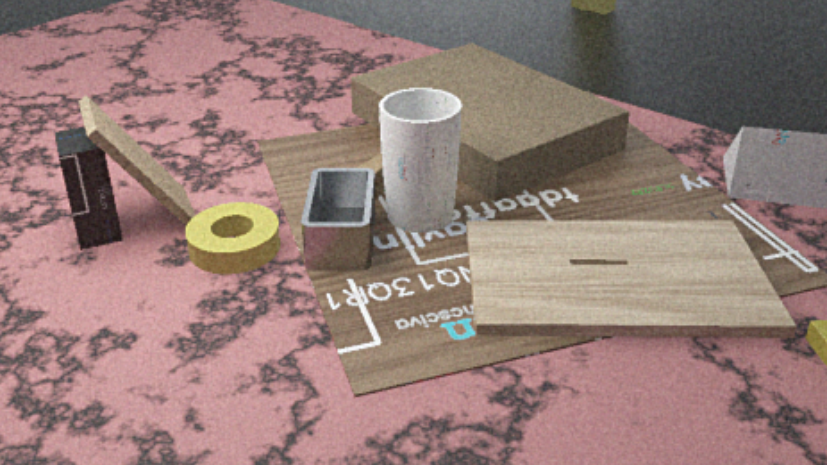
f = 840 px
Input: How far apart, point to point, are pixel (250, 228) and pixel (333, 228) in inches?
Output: 3.4 in
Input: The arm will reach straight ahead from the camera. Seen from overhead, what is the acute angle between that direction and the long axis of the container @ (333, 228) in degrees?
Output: 0°
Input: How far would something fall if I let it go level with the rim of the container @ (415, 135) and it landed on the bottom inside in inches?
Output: 3.5 in
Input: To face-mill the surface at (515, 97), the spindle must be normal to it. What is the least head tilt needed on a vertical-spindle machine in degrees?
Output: 0°
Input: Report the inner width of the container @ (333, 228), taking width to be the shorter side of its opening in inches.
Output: 1.5 in
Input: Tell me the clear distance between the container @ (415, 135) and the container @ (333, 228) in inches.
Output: 0.3 in
